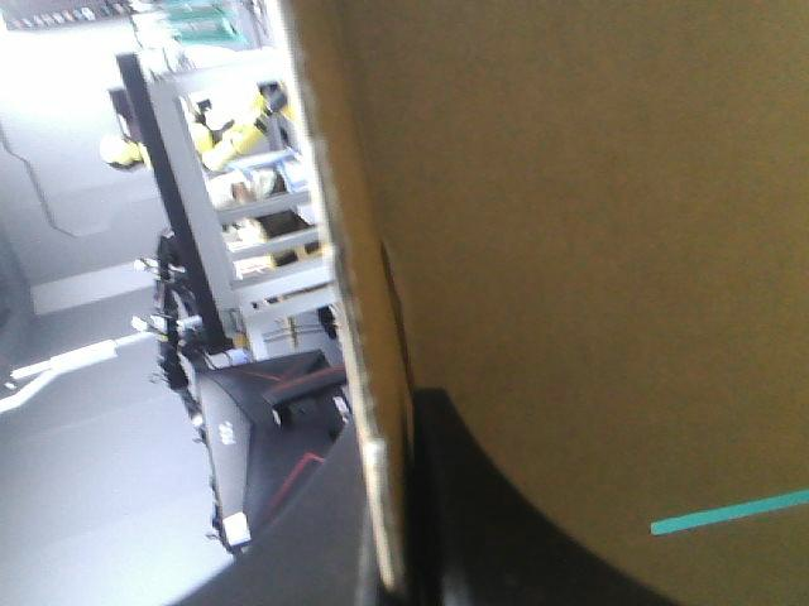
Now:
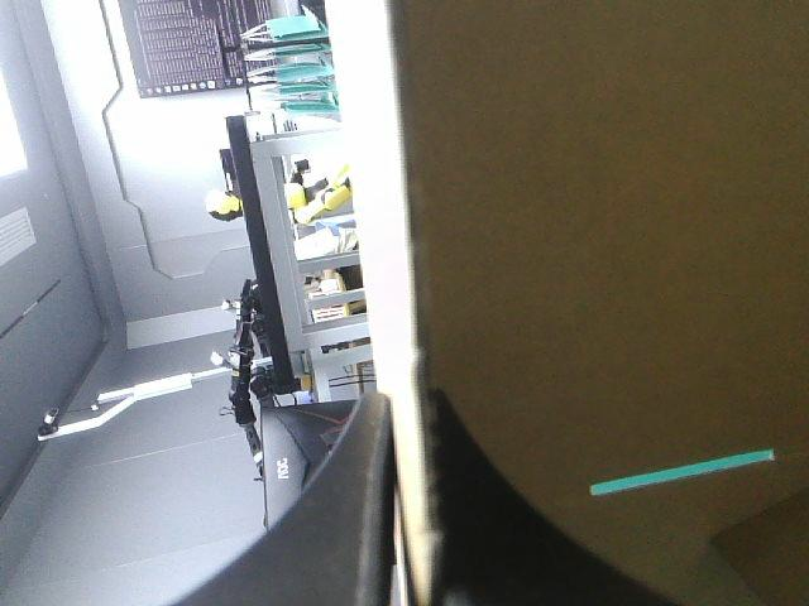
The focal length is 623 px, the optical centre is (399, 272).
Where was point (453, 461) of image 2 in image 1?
on the gripper
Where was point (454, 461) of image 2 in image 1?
on the gripper
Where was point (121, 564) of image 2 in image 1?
[62, 538]
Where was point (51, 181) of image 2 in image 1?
out of view
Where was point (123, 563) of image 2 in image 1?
[63, 537]
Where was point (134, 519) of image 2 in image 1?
[69, 491]
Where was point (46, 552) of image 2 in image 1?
out of view
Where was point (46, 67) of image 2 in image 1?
out of view
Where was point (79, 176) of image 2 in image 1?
out of view
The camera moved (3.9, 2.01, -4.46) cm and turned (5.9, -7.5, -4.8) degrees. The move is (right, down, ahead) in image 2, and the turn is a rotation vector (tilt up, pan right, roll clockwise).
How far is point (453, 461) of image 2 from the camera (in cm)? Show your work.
In image 1: it moves with the camera, so can't triangulate
Estimated depth ≈ 8.9 cm
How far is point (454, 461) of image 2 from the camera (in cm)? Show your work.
In image 1: it moves with the camera, so can't triangulate
Estimated depth ≈ 8.9 cm
